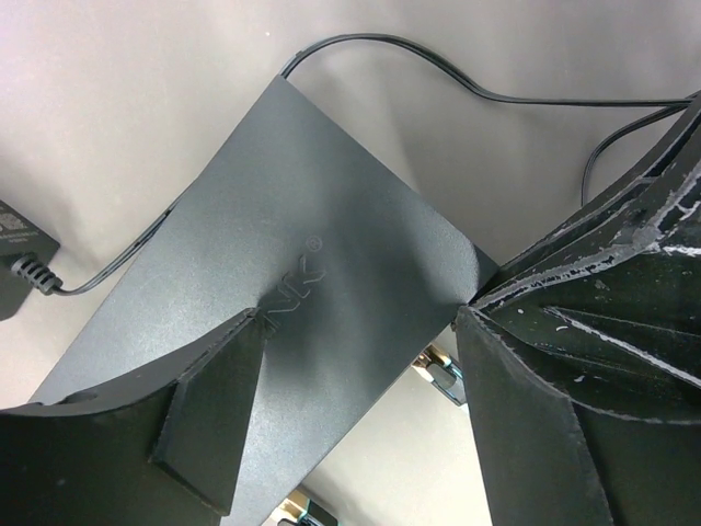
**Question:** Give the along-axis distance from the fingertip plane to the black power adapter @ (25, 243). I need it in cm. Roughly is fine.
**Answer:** Estimated 3 cm.

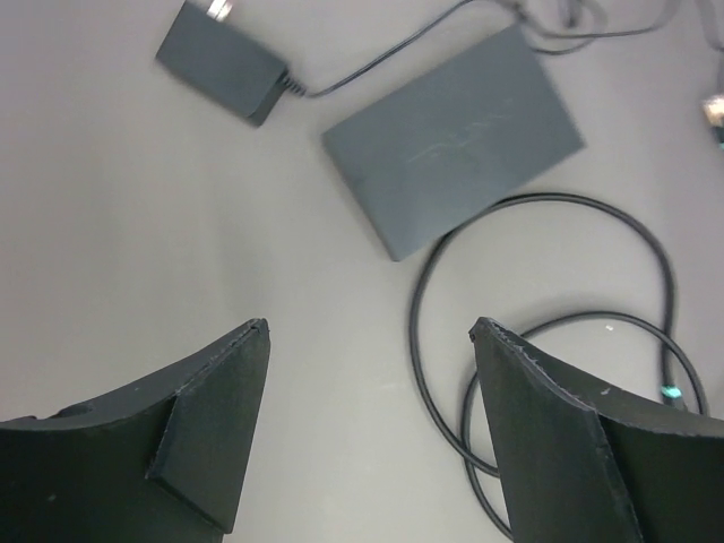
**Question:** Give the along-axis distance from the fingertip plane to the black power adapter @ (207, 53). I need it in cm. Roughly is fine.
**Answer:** Estimated 20 cm.

